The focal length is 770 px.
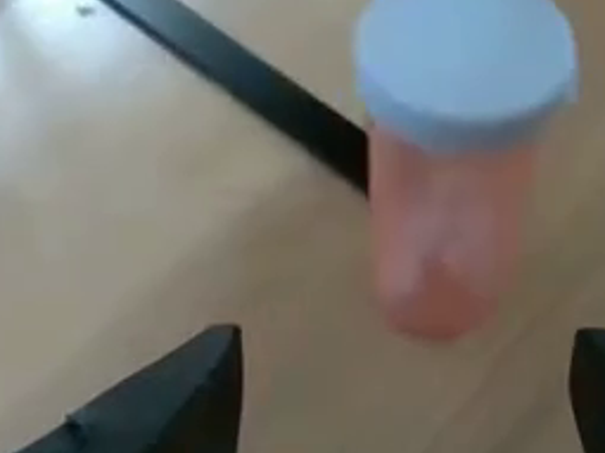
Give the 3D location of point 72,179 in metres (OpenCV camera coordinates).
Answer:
(-0.046, -0.010, 0.159)

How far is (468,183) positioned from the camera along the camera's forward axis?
0.09 meters

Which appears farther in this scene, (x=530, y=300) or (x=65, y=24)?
(x=65, y=24)

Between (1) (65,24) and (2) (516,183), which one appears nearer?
(2) (516,183)

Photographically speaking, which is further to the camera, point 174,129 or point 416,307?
point 174,129

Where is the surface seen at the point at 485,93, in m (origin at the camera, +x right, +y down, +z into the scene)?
(0.021, -0.015, 0.086)

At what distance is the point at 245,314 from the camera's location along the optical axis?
139 millimetres

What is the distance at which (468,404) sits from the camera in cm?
12.6

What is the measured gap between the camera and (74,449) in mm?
70

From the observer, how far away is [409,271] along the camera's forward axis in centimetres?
11.6

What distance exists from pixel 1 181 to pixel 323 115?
2.66 inches

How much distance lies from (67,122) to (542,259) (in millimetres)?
102

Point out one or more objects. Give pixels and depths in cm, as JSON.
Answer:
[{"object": "pink bottle", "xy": [454, 155], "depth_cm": 8.9}]

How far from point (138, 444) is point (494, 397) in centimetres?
7.4

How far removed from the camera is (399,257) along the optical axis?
11.5cm

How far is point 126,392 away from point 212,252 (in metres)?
0.07

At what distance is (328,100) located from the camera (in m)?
0.17

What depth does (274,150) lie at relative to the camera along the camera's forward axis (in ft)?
0.52
